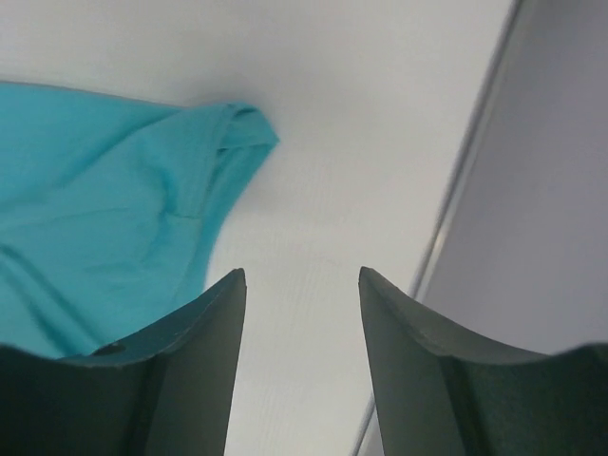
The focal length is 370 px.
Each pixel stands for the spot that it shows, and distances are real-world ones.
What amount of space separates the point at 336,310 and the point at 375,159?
0.130 m

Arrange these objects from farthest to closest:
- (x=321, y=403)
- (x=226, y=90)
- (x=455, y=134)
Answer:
(x=321, y=403) > (x=455, y=134) > (x=226, y=90)

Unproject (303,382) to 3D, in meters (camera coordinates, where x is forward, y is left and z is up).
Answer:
(0.327, 0.000, -0.137)

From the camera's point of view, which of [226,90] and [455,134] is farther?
[455,134]

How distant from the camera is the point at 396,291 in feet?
0.372

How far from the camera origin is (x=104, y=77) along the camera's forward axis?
8.53 inches

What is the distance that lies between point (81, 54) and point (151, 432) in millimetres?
226

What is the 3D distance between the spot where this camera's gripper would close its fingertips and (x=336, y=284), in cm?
16.0

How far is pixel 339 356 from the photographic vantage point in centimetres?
33.0

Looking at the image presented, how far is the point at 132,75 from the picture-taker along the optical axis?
8.67 inches

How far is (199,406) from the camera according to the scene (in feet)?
0.266

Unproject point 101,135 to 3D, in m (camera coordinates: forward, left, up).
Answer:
(0.227, 0.126, 0.058)

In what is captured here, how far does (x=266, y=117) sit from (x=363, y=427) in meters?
0.318

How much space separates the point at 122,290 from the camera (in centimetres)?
25.7

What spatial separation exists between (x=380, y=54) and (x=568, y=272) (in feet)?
0.672

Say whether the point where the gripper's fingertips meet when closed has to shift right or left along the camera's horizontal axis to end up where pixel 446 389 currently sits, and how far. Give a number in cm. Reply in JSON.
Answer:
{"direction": "right", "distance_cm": 2.4}

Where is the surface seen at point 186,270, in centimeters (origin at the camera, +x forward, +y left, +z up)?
(26.5, 8.5, -3.0)

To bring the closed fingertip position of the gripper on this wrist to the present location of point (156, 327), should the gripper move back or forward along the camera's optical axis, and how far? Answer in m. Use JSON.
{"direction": "back", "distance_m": 0.062}

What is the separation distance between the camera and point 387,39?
256 millimetres

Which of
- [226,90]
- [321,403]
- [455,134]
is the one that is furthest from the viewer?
[321,403]

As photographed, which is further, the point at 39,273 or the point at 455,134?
the point at 455,134

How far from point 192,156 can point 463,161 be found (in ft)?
0.732

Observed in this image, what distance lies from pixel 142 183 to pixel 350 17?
6.96 inches

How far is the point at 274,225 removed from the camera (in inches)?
10.75

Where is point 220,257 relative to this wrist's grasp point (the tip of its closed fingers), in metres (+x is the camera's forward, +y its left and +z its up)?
(0.120, 0.060, -0.004)

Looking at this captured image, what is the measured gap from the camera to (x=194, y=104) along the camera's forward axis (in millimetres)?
234

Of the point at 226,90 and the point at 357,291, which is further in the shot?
the point at 357,291
